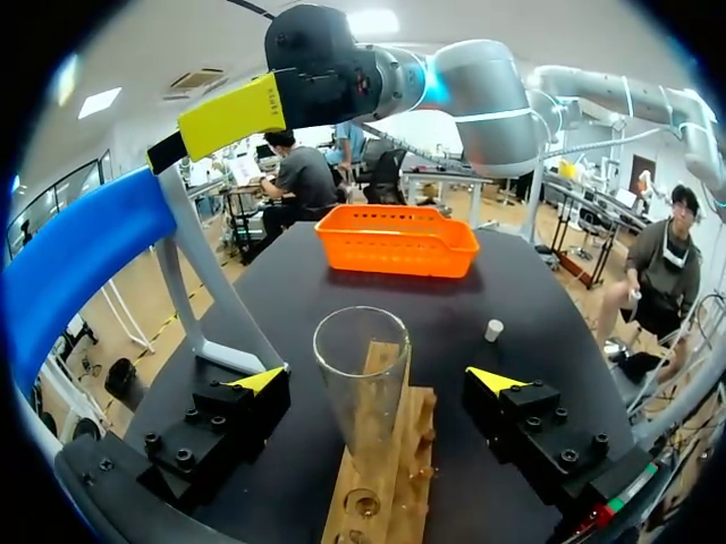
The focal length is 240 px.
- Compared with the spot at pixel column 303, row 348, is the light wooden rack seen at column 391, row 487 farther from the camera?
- nope
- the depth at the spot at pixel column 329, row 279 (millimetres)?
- 443 mm
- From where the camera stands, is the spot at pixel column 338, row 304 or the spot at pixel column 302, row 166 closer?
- the spot at pixel column 338, row 304
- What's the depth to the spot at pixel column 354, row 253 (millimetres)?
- 433 mm
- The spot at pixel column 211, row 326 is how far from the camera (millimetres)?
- 338 mm
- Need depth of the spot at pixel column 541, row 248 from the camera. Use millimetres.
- 1937 mm
